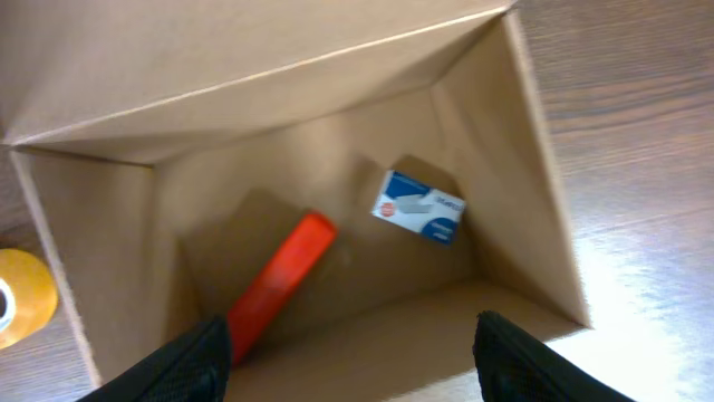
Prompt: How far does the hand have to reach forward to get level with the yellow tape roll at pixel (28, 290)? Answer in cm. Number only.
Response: 9.2

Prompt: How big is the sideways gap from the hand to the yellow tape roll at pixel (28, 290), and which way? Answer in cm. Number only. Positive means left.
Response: 18.9

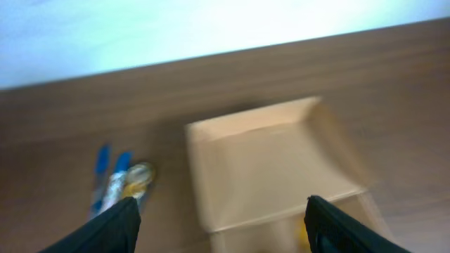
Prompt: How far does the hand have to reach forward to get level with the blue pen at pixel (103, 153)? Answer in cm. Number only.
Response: 28.2

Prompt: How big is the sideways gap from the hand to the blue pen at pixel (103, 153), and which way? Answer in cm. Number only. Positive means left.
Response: 22.4

